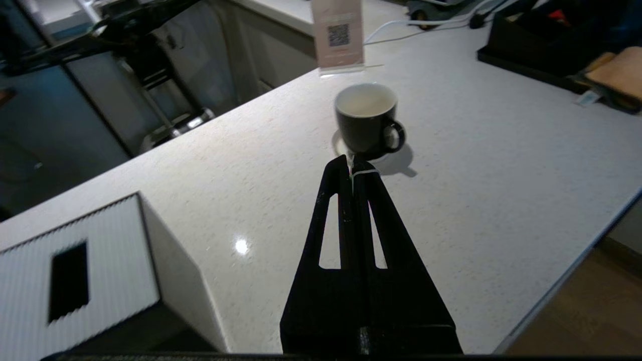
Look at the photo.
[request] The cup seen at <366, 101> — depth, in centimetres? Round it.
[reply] 51 centimetres
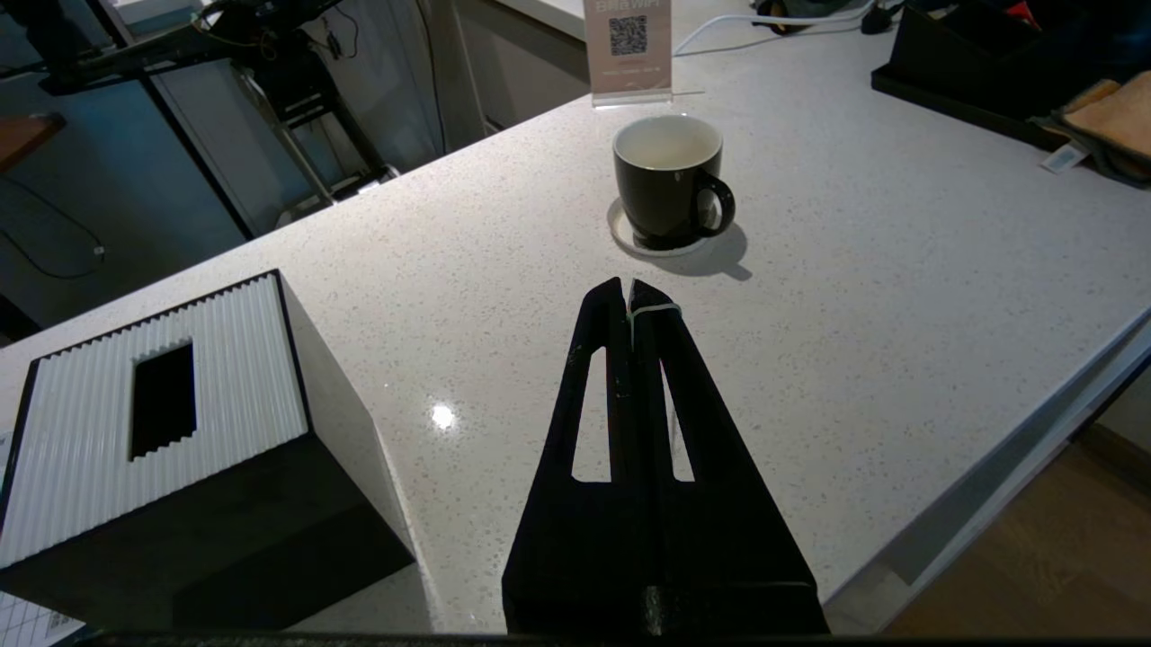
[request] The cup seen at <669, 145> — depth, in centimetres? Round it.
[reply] 52 centimetres
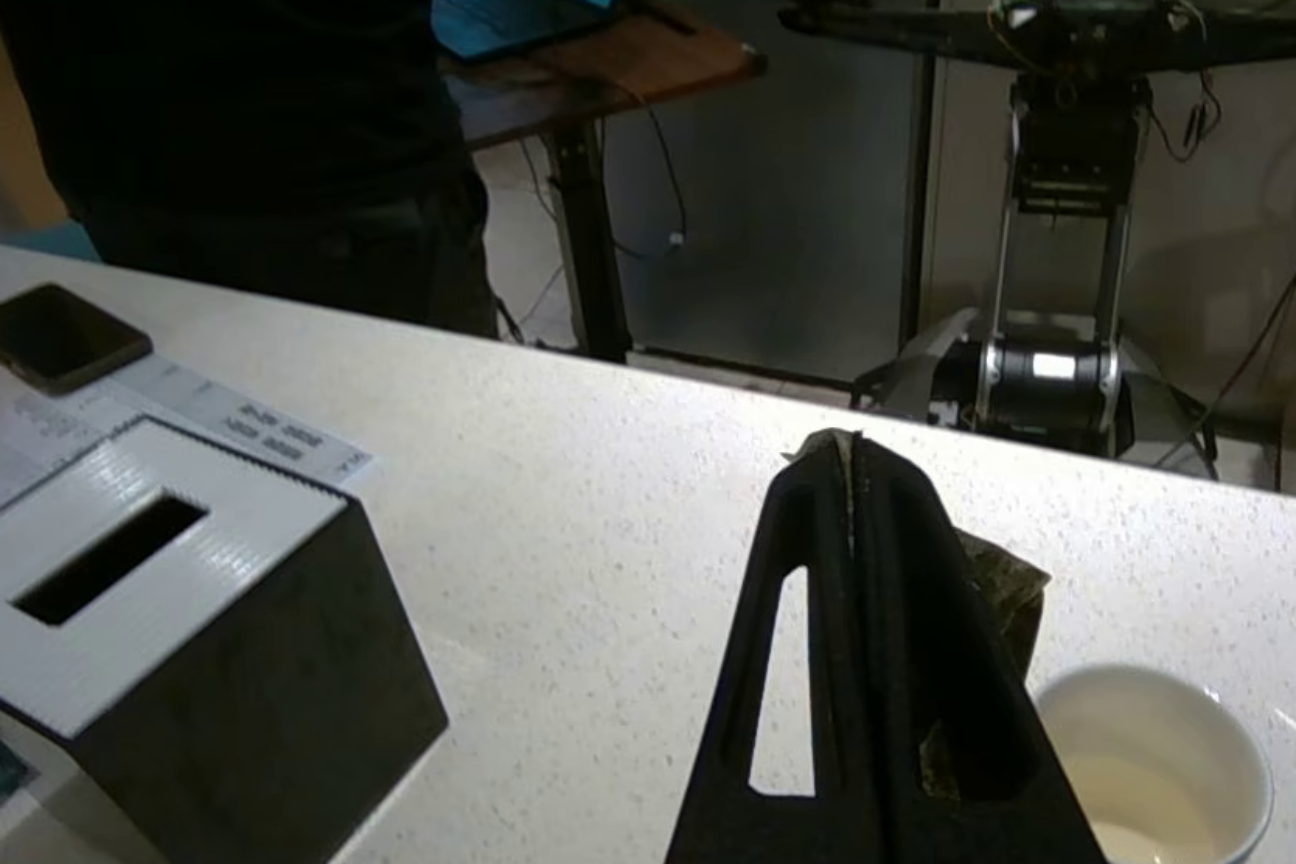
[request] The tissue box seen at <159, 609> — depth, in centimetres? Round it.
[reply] 36 centimetres
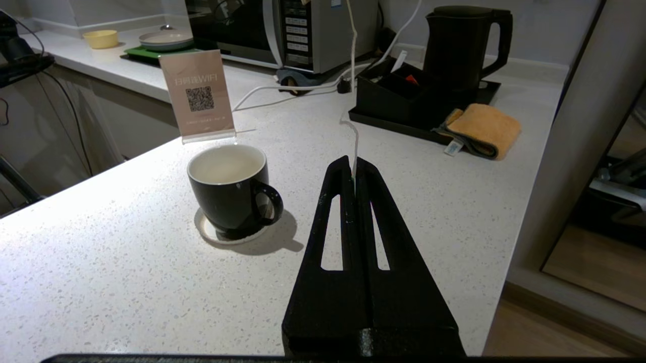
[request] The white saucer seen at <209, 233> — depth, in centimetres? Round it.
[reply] 42 centimetres
